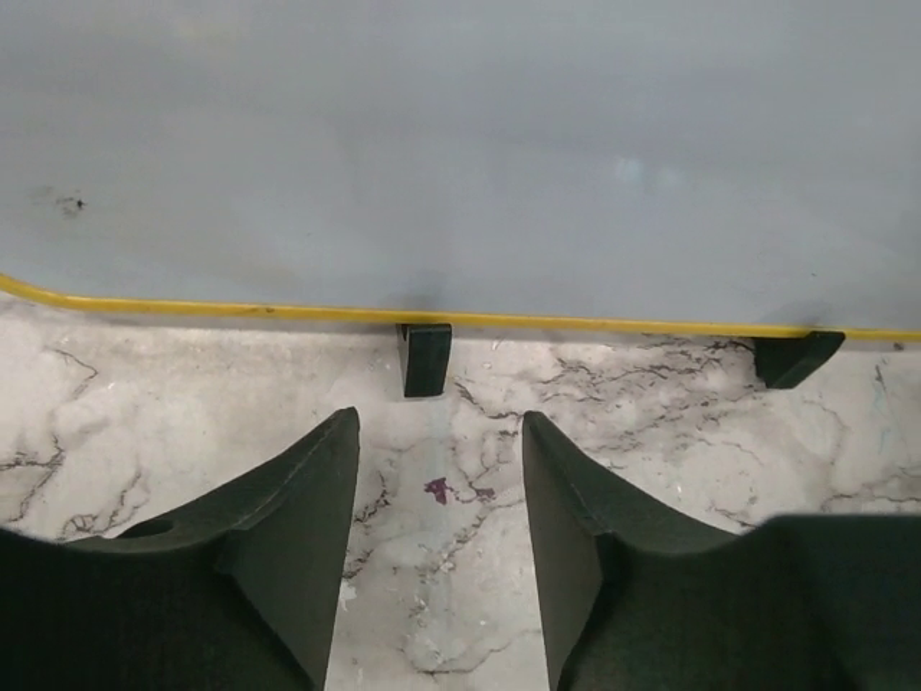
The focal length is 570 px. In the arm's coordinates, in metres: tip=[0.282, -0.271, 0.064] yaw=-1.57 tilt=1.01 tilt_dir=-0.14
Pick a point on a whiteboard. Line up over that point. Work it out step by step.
Whiteboard: pixel (615, 159)
Going straight down, the gripper lands at: (414, 423)
Gap right in the picture ≈ 0.034 m
Gap up in the picture ≈ 0.059 m
Picture right, in the arm's axes = (cos(yaw), sin(yaw)) = (cos(-1.57), sin(-1.57)) = (0.001, -1.000)
Picture up, in the arm's axes = (-sin(yaw), cos(yaw)) = (1.000, 0.001)
Move = gap right × picture right + gap up × picture up = 0.034 × (0.001, -1.000) + 0.059 × (1.000, 0.001) = (0.059, -0.034) m
Target = tip + move = (0.282, -0.271) + (0.059, -0.034) = (0.341, -0.305) m
Distance to move = √(0.059² + (-0.034)²) = 0.068 m
Lined up before the move (within 0.02 m)? 0.068 ≥ 0.02, so no
